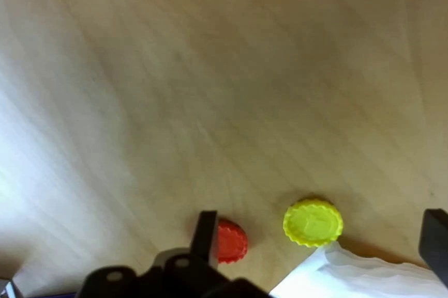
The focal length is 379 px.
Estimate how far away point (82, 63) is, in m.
0.171
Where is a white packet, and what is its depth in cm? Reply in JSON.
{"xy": [372, 281], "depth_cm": 20.9}
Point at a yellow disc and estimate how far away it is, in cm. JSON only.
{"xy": [313, 222], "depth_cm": 20.7}
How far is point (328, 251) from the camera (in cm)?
20.7
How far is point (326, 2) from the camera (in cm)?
14.3
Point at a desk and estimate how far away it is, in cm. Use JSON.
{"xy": [279, 116], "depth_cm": 17.5}
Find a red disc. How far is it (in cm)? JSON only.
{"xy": [231, 242], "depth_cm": 22.4}
